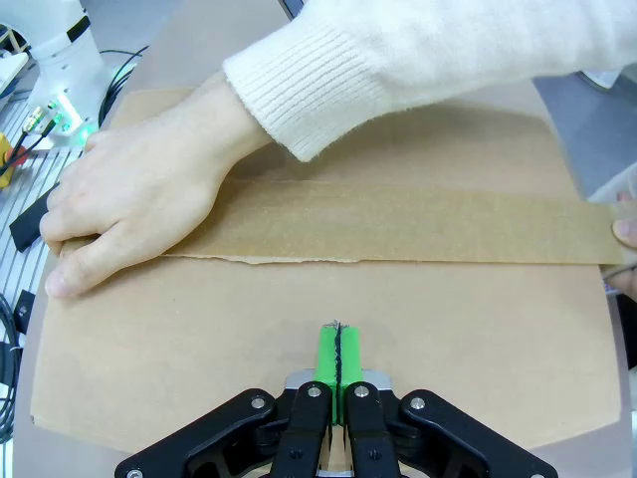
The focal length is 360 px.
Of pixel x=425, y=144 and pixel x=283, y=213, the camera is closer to pixel x=283, y=213.
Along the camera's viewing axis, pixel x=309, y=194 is 0.22 m out.
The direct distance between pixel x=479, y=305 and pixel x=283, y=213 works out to 0.12 m.
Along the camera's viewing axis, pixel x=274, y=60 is 0.16 m out.
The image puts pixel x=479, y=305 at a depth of 0.18 m.
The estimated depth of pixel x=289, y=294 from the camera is 0.18 m.
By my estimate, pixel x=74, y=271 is 0.17 m from the camera.
